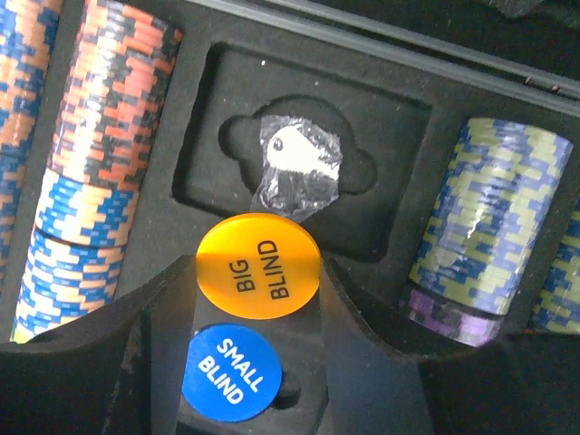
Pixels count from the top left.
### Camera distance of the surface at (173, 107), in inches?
Roughly 6.2 in

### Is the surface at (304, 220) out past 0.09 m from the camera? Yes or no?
Yes

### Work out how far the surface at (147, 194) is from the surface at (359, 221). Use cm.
Roughly 9.0 cm

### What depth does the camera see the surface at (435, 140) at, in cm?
Roughly 15.4 cm

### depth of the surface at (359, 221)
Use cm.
Roughly 16.9 cm

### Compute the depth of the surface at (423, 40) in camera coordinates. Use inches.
Roughly 5.6 in

